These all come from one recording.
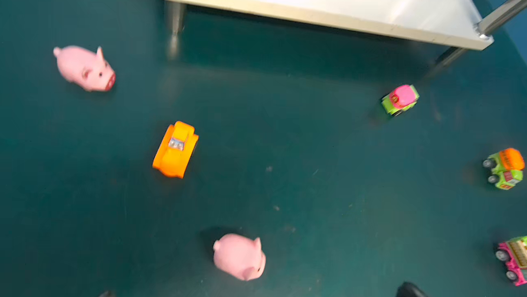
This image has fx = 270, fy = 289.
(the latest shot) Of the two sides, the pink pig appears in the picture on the left.
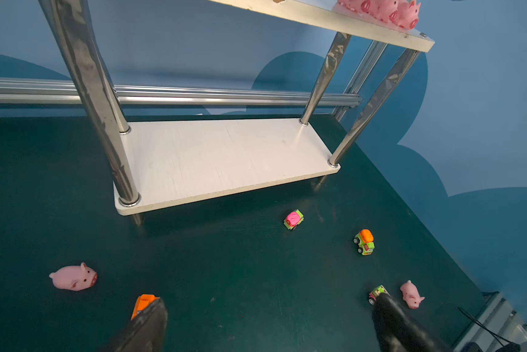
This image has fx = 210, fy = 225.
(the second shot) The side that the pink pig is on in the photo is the left.
